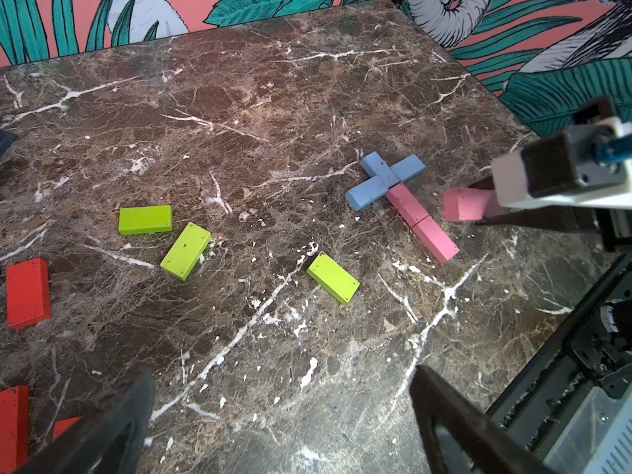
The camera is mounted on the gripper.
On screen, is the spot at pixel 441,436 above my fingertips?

no

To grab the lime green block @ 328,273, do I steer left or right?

right

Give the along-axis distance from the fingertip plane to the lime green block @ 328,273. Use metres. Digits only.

0.206

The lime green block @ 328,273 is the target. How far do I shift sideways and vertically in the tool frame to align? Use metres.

0.058 to the right / 0.104 down

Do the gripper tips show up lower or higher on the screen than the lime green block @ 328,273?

lower

